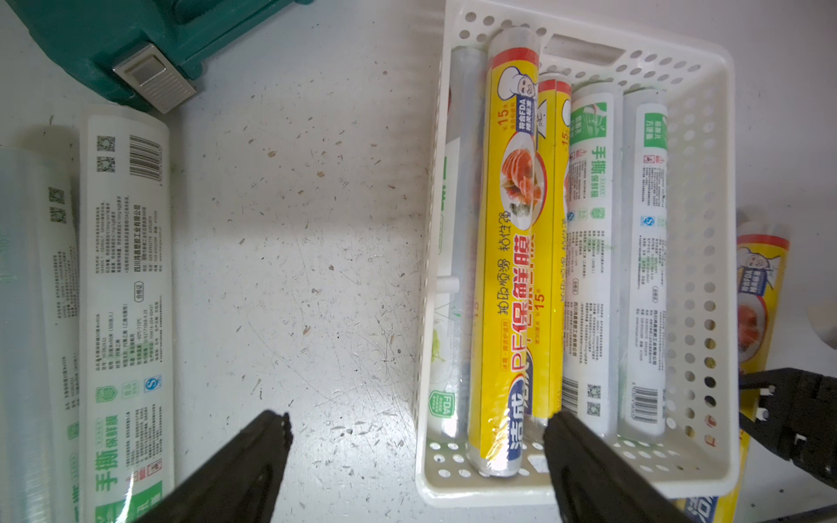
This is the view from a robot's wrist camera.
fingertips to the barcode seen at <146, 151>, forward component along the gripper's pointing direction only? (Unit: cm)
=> The barcode seen at <146, 151>: 15.9 centimetres.
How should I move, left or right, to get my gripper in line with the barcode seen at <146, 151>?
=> The barcode seen at <146, 151>? left.
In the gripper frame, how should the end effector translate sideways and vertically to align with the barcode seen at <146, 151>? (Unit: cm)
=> It's 19.5 centimetres to the left and 5.9 centimetres up in the gripper's frame.
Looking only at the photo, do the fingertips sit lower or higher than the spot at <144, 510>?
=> In the photo, the fingertips appear higher than the spot at <144, 510>.
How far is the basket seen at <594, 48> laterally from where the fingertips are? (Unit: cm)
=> 15.1 centimetres to the right, roughly.
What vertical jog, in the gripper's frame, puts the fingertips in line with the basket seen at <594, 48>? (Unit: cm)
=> The up/down move of the end effector in its own frame that lines it up with the basket seen at <594, 48> is 12.7 centimetres up.
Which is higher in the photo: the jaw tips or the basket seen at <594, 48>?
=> The basket seen at <594, 48> is higher in the photo.
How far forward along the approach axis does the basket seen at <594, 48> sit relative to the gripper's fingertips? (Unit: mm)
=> That'd be 236 millimetres.
